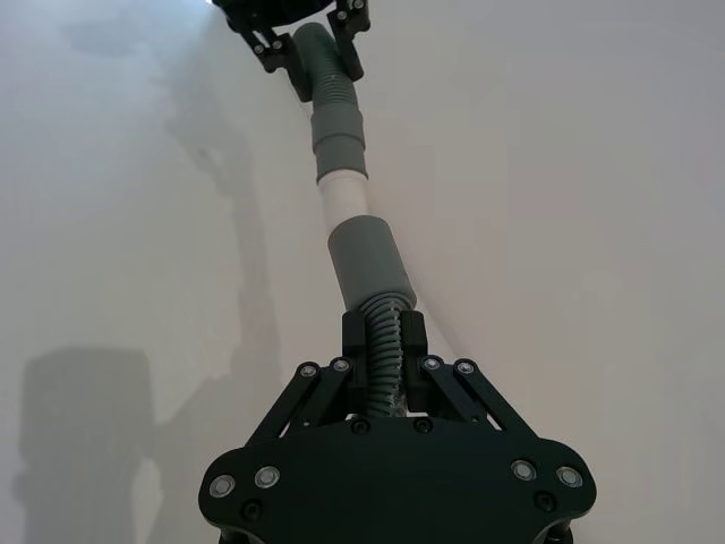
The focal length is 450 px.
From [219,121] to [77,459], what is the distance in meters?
0.301

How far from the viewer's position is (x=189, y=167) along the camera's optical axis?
34.7cm

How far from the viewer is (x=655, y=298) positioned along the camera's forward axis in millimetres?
419

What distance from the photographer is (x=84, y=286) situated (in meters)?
0.243

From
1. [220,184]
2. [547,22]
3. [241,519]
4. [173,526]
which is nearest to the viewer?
[241,519]

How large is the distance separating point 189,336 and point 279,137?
0.257 m

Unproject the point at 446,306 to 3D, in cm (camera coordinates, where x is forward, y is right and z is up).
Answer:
(55.2, 10.2, -4.3)

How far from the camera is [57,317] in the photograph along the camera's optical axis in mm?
225

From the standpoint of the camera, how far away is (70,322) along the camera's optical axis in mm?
228

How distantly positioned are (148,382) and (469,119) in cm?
45.7

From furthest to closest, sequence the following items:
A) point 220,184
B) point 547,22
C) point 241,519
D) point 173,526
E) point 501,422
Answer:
point 547,22 > point 220,184 > point 173,526 > point 501,422 > point 241,519

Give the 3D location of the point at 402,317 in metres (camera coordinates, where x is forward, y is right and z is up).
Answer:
(0.162, 0.014, -0.017)

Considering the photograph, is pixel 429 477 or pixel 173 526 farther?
pixel 173 526

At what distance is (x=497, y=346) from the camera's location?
51.1 cm

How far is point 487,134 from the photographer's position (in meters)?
0.525

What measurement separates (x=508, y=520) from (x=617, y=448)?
0.428m

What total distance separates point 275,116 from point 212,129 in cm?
9.9

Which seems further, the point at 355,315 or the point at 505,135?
the point at 505,135

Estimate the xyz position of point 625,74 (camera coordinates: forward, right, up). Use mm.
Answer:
(466, 276, 209)

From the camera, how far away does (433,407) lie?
0.144 meters

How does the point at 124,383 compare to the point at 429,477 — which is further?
the point at 124,383

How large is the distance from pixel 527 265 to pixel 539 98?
186 millimetres

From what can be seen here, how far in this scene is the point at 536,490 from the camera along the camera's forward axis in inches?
3.74
